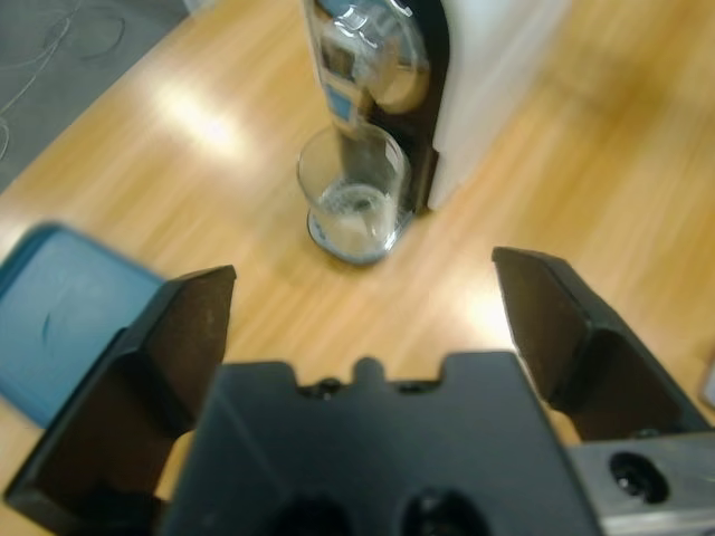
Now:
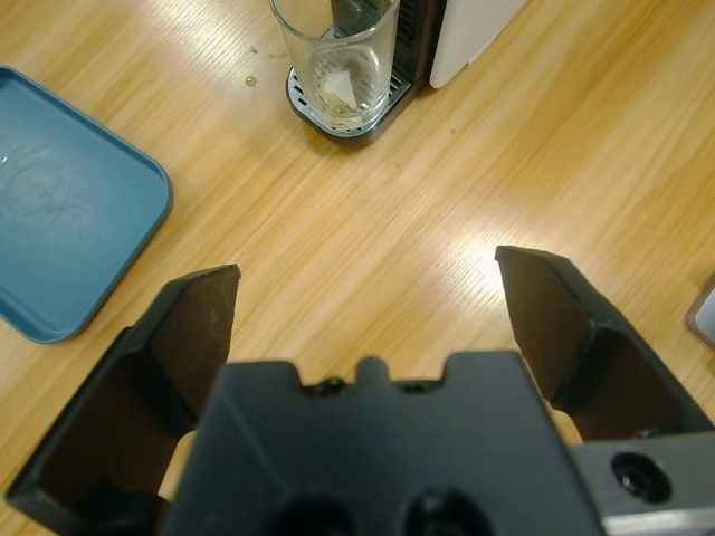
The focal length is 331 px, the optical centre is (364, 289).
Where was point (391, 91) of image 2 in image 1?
[397, 220]
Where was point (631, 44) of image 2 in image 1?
[600, 147]
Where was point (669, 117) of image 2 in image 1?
[647, 208]
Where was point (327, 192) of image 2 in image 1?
[348, 307]
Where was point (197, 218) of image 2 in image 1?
[233, 341]
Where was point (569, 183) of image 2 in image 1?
hidden
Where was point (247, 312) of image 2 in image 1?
hidden
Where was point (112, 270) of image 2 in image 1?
hidden
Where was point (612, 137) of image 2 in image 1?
[597, 233]
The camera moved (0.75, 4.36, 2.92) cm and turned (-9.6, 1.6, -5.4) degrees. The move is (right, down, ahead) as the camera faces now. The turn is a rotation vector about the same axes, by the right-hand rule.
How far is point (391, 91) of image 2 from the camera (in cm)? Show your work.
Same point in image 1: (397, 220)
Lens distortion: small
Corrected for the turn = (397, 220) rotated by (9.6, -1.6, 5.4) degrees = (398, 163)
Disparity in y = 163 - 91 = 72 px
Pixels from centre = 163 - 289 = -126 px
Depth = (focal length · move down - pixels from centre · move ahead) / disparity = (331 · 4.36 - (-126) · 2.92) / 72 = (1443.16 - (-367.92)) / 72 = 1811.08 / 72 = 25.2 cm
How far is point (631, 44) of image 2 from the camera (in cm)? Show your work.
Same point in image 1: (600, 147)
Lens distortion: too large to triangulate
Depth by eye ≈ 29.0 cm
